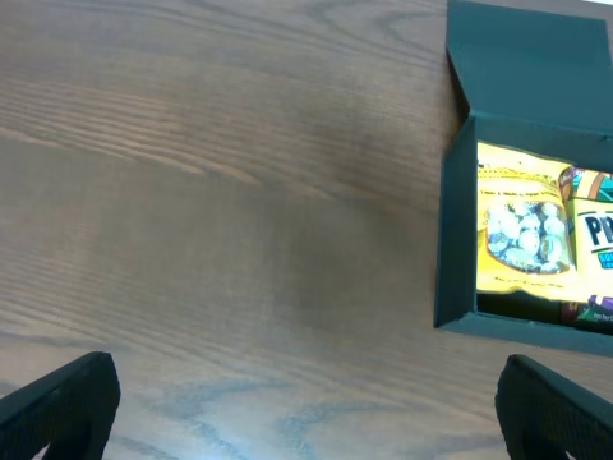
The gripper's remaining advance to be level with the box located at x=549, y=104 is thirty-four centimetres.
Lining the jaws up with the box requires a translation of twenty-four centimetres to the right and one centimetre up.
